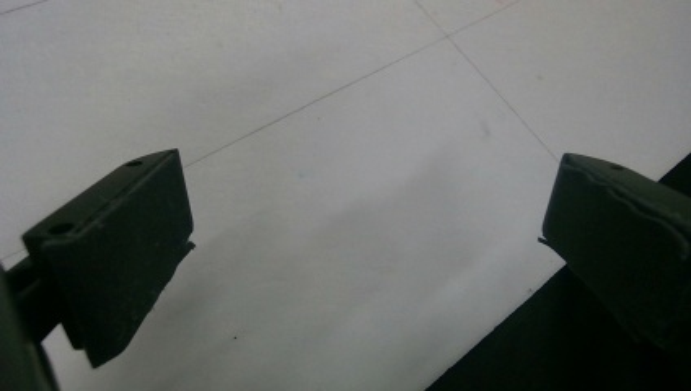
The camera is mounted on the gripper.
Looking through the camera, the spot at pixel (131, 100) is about 0.135m away.
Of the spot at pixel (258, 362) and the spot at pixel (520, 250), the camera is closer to the spot at pixel (258, 362).
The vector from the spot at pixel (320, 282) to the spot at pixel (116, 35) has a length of 0.130m.
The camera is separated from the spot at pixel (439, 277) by 0.128m.
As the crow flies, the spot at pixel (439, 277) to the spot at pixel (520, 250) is 0.036m.
